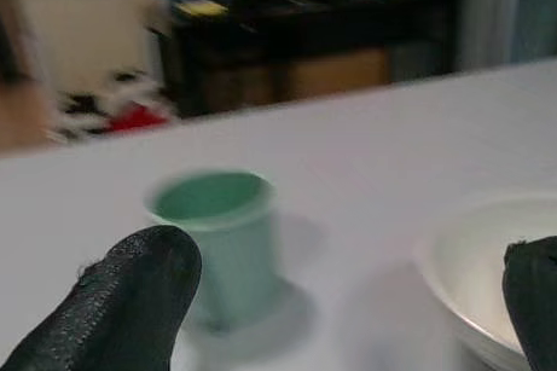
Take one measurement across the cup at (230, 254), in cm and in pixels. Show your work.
Physical size ≈ 11.0 cm
Edges: (201, 173), (253, 319)
Size in pixels = √((253 − 201)² + (319 − 173)²) = 155 px
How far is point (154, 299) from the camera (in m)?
0.077
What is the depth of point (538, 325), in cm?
8.8
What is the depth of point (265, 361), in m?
0.307
